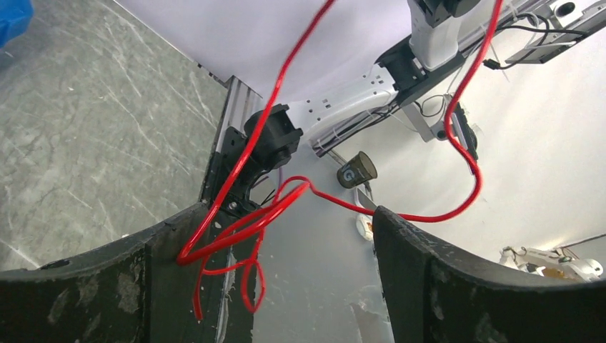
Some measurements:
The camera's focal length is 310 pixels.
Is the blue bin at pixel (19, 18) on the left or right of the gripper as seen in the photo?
left
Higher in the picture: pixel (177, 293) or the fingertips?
the fingertips
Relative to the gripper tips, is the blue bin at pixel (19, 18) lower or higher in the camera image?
higher
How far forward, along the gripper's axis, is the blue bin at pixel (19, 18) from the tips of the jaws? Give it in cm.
26.5
